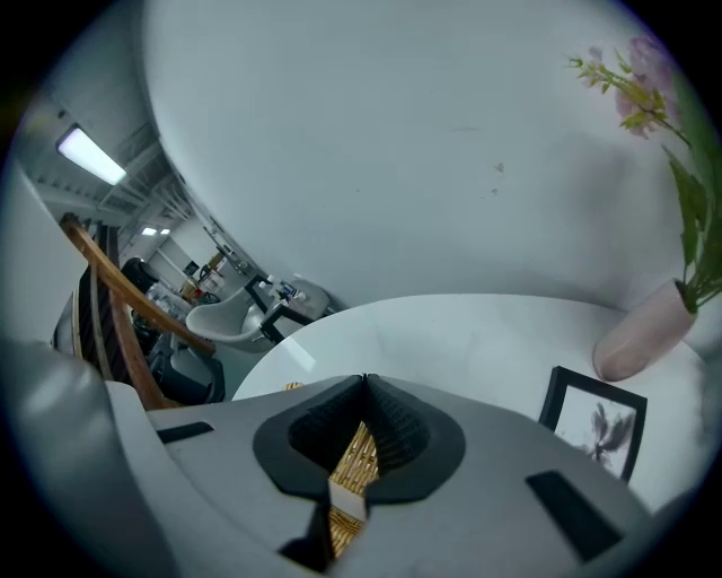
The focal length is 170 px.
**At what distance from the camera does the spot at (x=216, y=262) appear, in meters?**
3.581m

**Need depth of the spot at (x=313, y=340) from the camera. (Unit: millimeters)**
283mm

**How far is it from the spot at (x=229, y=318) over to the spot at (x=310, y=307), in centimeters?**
47.4cm

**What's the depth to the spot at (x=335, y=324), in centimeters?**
28.7cm

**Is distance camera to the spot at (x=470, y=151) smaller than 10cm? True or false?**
false

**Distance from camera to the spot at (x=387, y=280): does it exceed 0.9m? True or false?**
false

